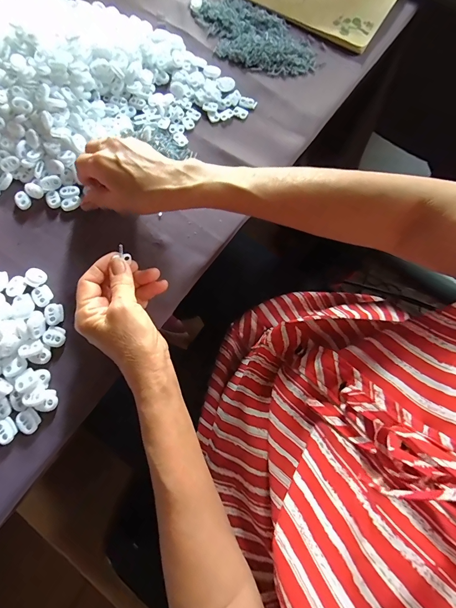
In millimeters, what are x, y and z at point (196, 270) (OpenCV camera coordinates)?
(-38, -38, 334)

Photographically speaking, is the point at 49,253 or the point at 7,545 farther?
the point at 7,545

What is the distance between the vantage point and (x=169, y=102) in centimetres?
36.9

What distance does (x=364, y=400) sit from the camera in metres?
0.264

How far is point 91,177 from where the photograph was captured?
286 mm

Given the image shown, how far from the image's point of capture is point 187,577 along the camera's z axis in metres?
0.248

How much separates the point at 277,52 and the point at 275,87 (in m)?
0.051

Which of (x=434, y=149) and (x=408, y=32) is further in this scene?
(x=434, y=149)

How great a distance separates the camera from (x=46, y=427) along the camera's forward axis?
0.292m

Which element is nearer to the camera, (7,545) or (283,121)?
(283,121)

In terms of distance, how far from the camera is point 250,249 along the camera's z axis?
0.483 metres

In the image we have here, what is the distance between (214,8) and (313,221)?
1.191 ft

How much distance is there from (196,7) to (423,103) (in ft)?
1.247

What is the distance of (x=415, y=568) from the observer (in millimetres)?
187

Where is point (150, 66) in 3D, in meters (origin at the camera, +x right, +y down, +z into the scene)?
(-0.104, -0.310, 0.372)

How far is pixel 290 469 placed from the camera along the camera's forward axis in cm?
29.1

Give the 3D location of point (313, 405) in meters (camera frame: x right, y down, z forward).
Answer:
(0.070, 0.086, 0.304)

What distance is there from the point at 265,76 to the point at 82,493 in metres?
0.635

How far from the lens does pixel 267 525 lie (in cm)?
30.4

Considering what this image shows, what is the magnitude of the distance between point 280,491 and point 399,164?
0.735 m

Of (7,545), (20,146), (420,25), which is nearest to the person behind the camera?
(20,146)

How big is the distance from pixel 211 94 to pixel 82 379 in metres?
0.370

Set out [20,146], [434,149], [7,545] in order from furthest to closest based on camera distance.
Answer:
[7,545]
[434,149]
[20,146]
